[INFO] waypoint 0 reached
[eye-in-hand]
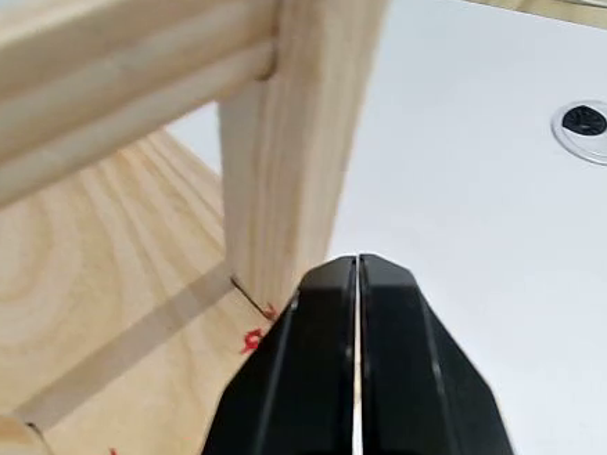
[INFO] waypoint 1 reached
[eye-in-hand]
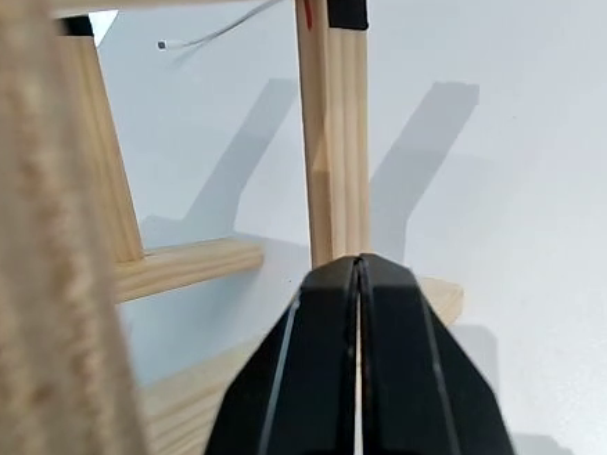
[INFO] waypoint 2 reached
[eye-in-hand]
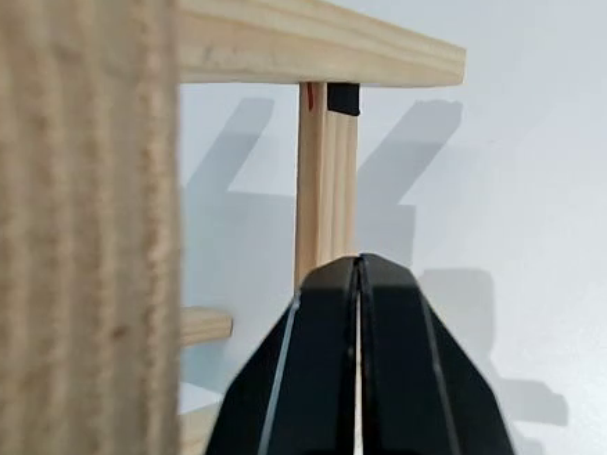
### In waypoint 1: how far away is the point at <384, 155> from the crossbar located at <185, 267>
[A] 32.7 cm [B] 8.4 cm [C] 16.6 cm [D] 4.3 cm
[C] 16.6 cm

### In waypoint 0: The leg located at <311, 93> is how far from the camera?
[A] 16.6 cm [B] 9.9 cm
[B] 9.9 cm

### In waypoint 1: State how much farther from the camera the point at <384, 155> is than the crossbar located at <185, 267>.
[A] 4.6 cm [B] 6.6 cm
[A] 4.6 cm

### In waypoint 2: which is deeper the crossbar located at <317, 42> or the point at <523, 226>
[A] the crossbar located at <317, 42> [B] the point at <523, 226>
[B] the point at <523, 226>

